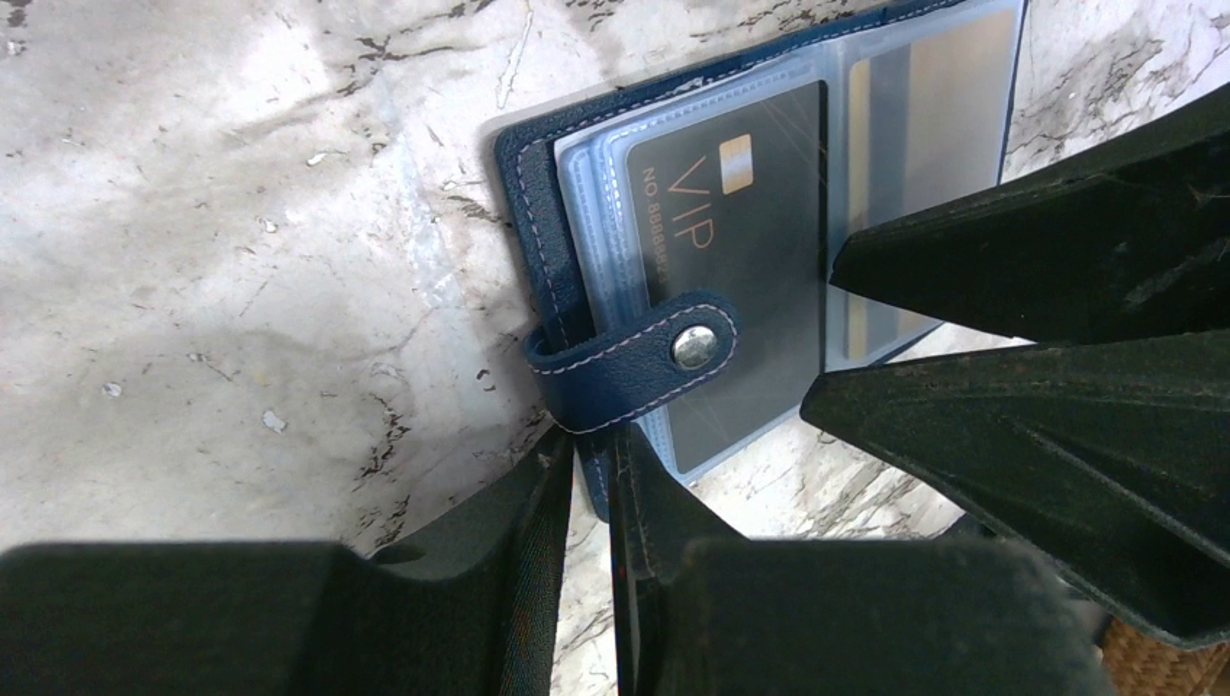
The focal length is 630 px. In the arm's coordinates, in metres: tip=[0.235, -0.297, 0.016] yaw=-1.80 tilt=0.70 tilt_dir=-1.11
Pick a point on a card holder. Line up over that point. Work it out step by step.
Card holder: pixel (599, 348)
Where the gripper would land: (578, 424)
Offset right in the picture ≈ -0.007 m, after correcting for the viewing angle (in raw pixels, the point is right of the landing spot)
Offset up in the picture ≈ 0.031 m
Picture right, in the arm's axes = (cos(yaw), sin(yaw)) = (cos(-1.80), sin(-1.80)) = (-0.227, -0.974)
Picture up, in the arm's axes = (-sin(yaw), cos(yaw)) = (0.974, -0.227)
Move = offset right · picture right + offset up · picture up = -0.007 · (-0.227, -0.974) + 0.031 · (0.974, -0.227) = (0.032, 0.000) m
Goal = tip + move = (0.235, -0.297) + (0.032, 0.000) = (0.267, -0.297) m
Length of the move = √(0.032² + 0.000²) = 0.032 m
Already lined up (within 0.02 m)? 0.032 ≥ 0.02, so no
